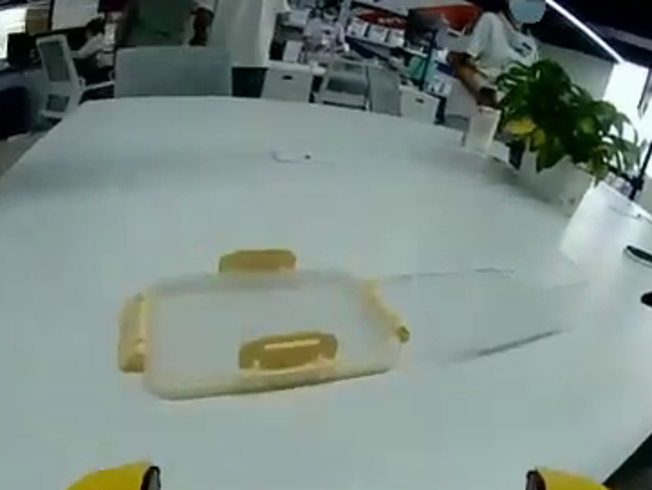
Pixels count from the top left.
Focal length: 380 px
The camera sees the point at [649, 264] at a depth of 64.5 cm.
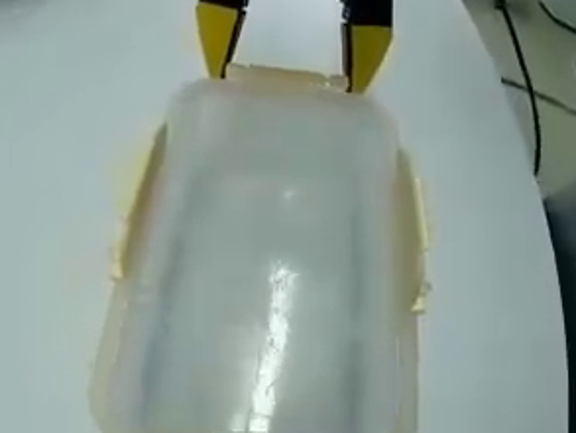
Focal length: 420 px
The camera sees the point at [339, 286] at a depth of 18.7 cm.
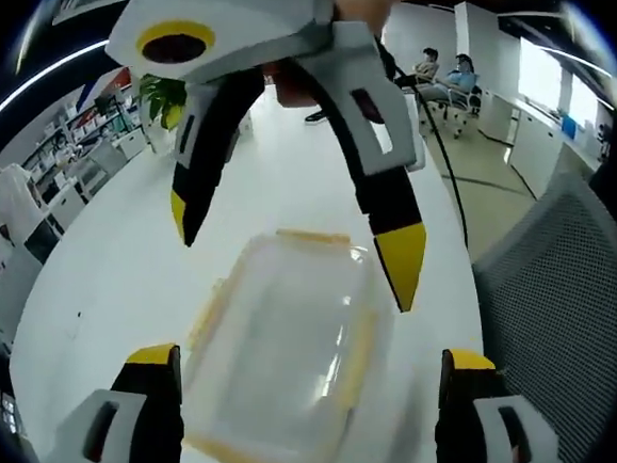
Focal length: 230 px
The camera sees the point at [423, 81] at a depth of 242.9 cm.
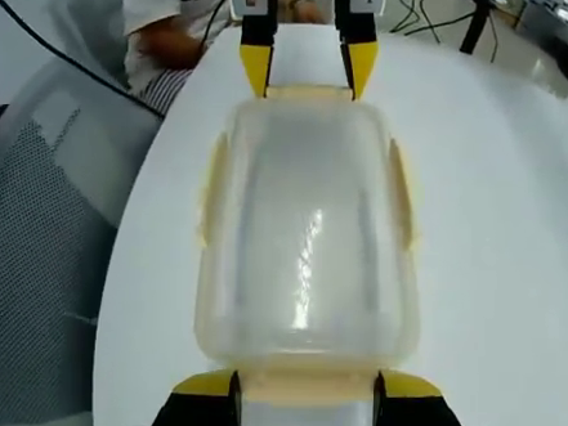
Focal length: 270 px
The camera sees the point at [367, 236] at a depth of 18.8 cm.
